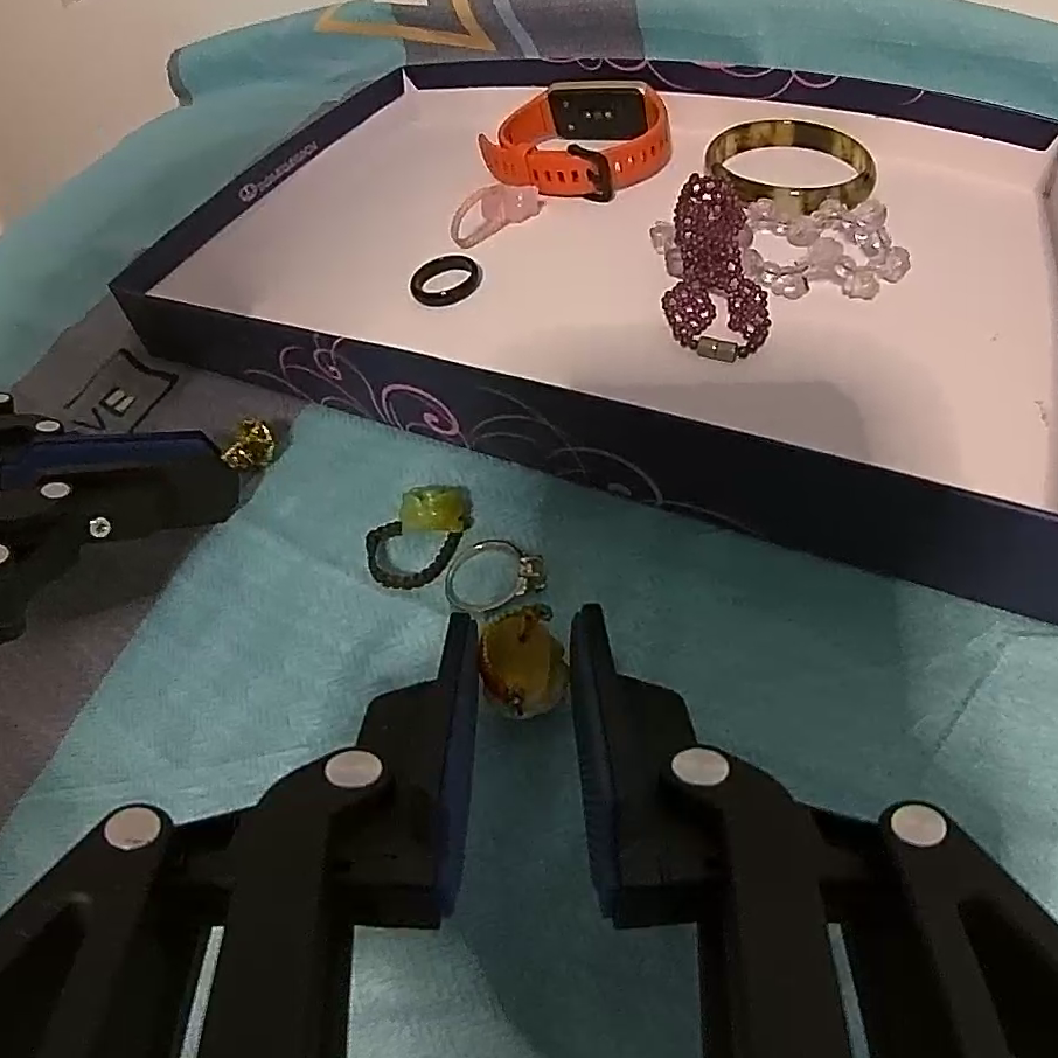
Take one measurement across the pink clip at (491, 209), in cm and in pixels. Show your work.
Actual size ≈ 3.4 cm
Endpoints: (451, 230), (535, 188)
Size in pixels = √((535 - 451)² + (230 - 188)²) = 94 px
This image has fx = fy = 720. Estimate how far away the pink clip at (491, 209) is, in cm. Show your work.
Depth = focal length × actual size / size in pixels = 720 × 3.4 / 94 = 26.0 cm
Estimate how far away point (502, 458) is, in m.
0.168
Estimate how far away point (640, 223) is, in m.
0.225
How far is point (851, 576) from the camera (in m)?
0.132
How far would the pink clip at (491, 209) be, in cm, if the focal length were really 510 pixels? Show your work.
Depth = focal length × actual size / size in pixels = 510 × 3.4 / 94 = 18.4 cm
